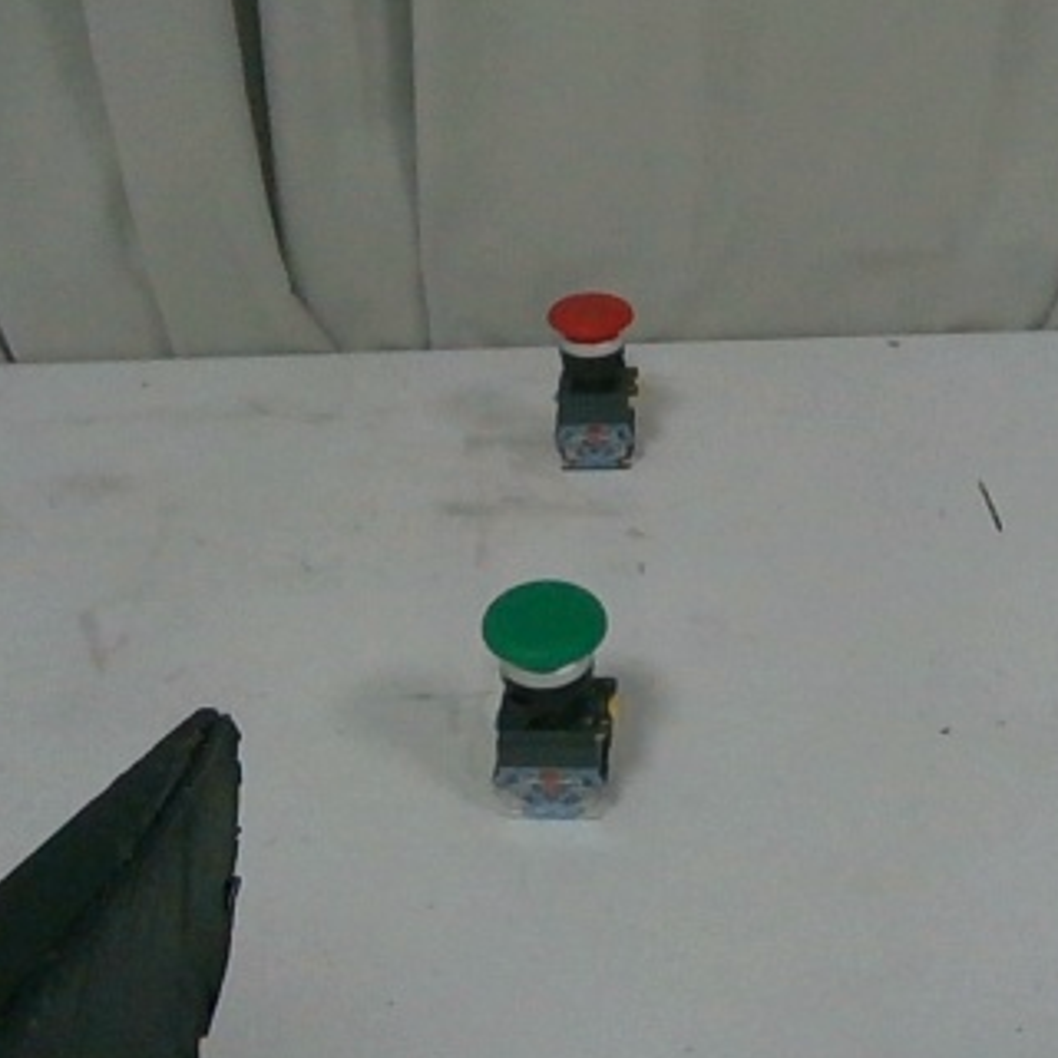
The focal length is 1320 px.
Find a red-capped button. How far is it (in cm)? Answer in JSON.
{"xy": [586, 319], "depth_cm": 57.7}
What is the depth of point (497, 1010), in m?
0.374
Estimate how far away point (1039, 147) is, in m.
0.648
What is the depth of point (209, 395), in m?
0.678
